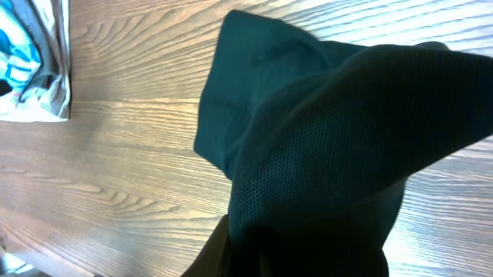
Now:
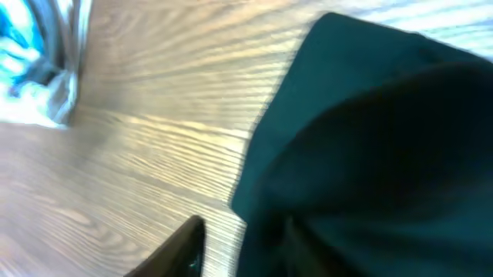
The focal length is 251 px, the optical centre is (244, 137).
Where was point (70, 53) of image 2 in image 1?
[60, 60]
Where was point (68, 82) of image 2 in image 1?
[63, 83]
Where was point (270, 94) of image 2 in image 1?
[209, 69]
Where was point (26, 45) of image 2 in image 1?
[27, 59]
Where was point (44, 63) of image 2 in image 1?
[43, 71]
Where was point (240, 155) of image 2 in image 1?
[196, 115]
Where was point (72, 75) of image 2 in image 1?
[65, 78]
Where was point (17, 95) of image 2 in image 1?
[24, 99]
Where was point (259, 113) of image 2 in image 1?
[204, 83]
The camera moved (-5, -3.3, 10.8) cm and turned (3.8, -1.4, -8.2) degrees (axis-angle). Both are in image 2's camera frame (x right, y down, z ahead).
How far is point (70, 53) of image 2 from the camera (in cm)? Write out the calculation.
In image 1: (60, 60)
Lens distortion: small
Corrected for the turn = (60, 60) rotated by (-3.8, 1.4, 8.2) degrees = (84, 55)
Shift in x = 84 - 70 = 14 px
Pixels from centre = 84 - 244 = -160 px
Depth = (focal length × move right - pixels from centre × move ahead) / shift = (251 × (-5) - (-160) × 10.8) / 14 = (-1255 - (-1728)) / 14 = 473 / 14 = 33.8 cm
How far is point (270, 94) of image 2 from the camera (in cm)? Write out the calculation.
In image 1: (209, 69)
Lens distortion: small
Corrected for the turn = (209, 69) rotated by (-3.8, 1.4, 8.2) degrees = (224, 83)
Shift in x = 224 - 270 = -46 px
Pixels from centre = 224 - 244 = -20 px
Depth = (focal length × move right - pixels from centre × move ahead) / shift = (251 × (-5) - (-20) × 10.8) / (-46) = (-1255 - (-216)) / (-46) = -1039 / (-46) = 22.6 cm
